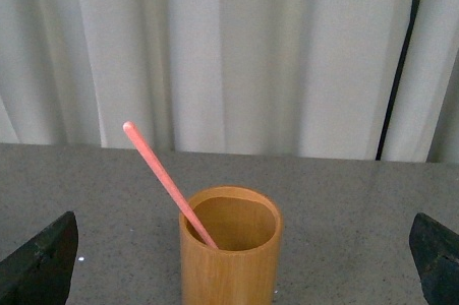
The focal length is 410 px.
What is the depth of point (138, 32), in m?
0.572
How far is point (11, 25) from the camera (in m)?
0.570
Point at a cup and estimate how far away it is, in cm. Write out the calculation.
Pixel: (228, 281)
Opposite edges: (181, 272), (275, 272)
Size in pixels = 275 − 181 = 94 px
True size ≈ 7.5 cm
Distance = focal length × true size / size in pixels = 410 × 7.5 / 94 = 32.7 cm
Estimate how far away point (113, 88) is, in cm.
60.5
